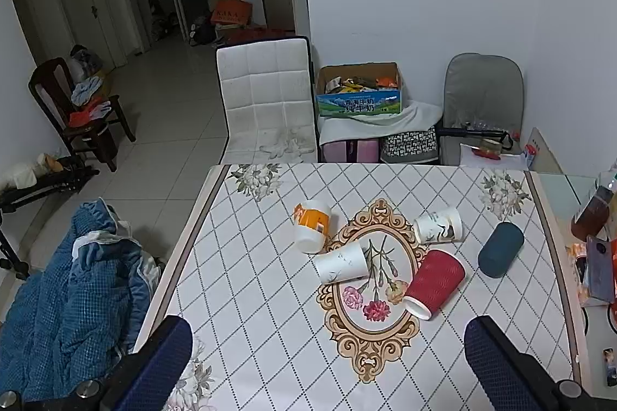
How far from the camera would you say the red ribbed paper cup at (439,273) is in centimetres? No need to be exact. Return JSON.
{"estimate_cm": 52}
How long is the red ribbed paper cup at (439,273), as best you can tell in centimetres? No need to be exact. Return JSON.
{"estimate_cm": 12}
